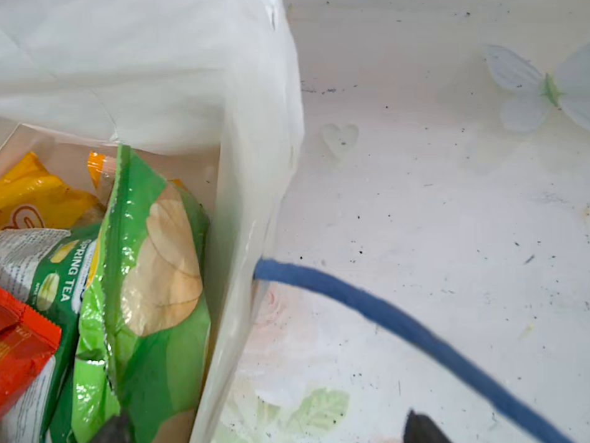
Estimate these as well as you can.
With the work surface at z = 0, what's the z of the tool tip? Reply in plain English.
The drop is 26.3 cm.
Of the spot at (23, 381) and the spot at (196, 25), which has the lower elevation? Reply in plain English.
The spot at (23, 381) is lower.
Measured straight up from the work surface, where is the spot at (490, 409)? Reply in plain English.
Its height is 0.0 cm.
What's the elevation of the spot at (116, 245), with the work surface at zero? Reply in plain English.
Its height is 20.7 cm.
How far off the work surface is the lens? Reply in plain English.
The camera is at 36.6 cm.
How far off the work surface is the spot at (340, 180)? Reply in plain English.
Its height is 0.0 cm.
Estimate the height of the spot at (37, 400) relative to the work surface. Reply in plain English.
It's 17.7 cm up.
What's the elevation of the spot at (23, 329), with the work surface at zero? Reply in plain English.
It's 17.3 cm up.
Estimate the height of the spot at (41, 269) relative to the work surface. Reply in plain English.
It's 16.6 cm up.
